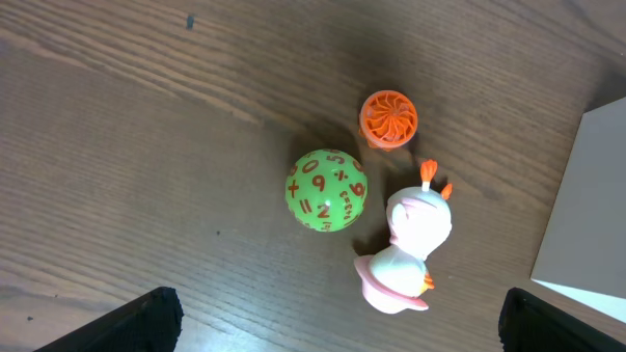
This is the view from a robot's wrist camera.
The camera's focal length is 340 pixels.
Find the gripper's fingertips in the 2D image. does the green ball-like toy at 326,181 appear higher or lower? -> higher
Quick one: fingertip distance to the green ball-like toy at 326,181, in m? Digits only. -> 0.152
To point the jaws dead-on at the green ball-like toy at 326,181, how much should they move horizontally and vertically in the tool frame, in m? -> 0.005 left, 0.030 down
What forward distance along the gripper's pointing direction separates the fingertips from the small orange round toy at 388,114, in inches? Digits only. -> 8.8
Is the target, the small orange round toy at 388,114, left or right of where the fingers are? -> right
